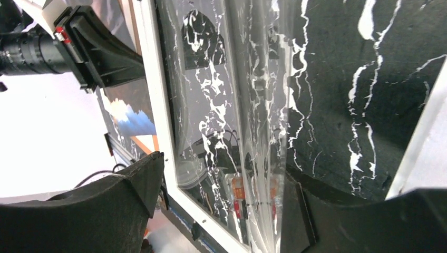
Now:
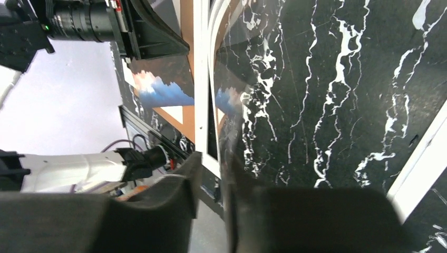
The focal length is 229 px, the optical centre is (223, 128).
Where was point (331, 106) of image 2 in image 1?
[287, 138]
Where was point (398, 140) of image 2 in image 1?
[367, 182]
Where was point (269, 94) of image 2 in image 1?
[223, 122]
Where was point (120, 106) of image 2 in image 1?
[106, 134]
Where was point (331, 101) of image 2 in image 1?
[285, 131]
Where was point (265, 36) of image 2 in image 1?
[210, 57]
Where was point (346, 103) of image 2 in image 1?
[302, 134]
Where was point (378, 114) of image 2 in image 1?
[340, 148]
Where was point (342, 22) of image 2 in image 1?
[281, 37]
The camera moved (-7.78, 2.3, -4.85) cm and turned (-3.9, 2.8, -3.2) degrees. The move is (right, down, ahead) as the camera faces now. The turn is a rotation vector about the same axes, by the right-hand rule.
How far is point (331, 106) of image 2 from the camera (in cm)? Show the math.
Same point in image 1: (287, 138)
Lens distortion: small
With the camera's turn undone = (287, 138) rotated by (3.9, -2.8, 3.2) degrees = (275, 126)
Shift in x = 275 - 331 = -56 px
Pixels from centre = 275 - 223 = 52 px
Depth = (focal length × move right - pixels from centre × move ahead) / shift = (229 × (-7.78) - 52 × (-4.85)) / (-56) = (-1781.62 - (-252.2)) / (-56) = -1529.42 / (-56) = 27.3 cm
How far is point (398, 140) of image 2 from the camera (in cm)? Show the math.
Same point in image 1: (367, 182)
Lens distortion: small
With the camera's turn undone = (367, 182) rotated by (3.9, -2.8, 3.2) degrees = (347, 172)
Shift in x = 347 - 398 = -51 px
Pixels from centre = 347 - 223 = 124 px
Depth = (focal length × move right - pixels from centre × move ahead) / shift = (229 × (-7.78) - 124 × (-4.85)) / (-51) = (-1781.62 - (-601.4)) / (-51) = -1180.22 / (-51) = 23.1 cm
